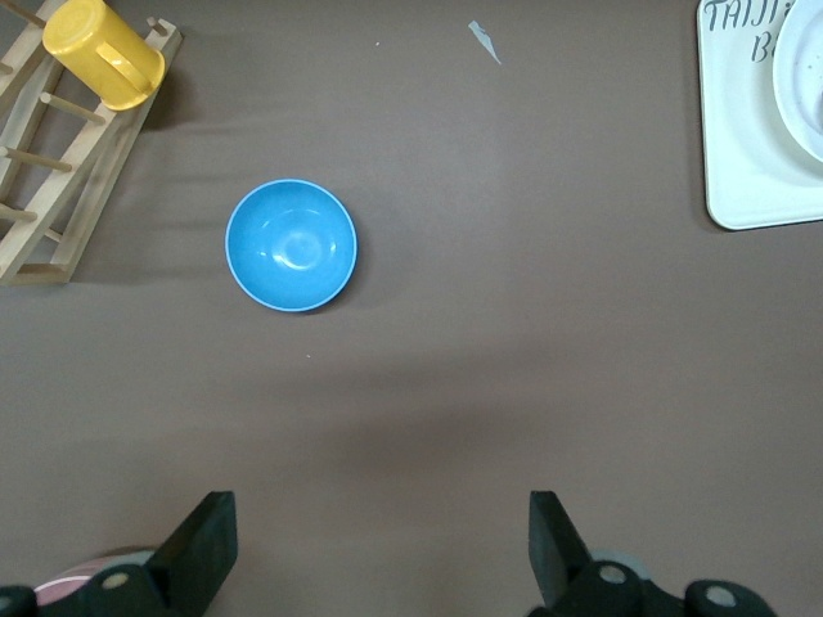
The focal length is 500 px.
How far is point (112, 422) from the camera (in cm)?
58.5
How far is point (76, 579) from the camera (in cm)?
51.8
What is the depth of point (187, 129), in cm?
54.8
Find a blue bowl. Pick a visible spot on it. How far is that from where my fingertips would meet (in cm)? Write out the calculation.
Where the fingertips would meet: at (384, 502), depth ≈ 16.4 cm
Blue bowl: at (289, 232), depth ≈ 54.7 cm
Forward = object depth − fingertip depth = 54.7 − 16.4 = 38.3 cm
Right of the fingertips ≈ -12.7 cm
Down from the fingertips ≈ -15.3 cm
Total distance = √(forward² + right² + down²) = √(38.3² + (-12.7)² + (-15.3)²) = 43.2 cm
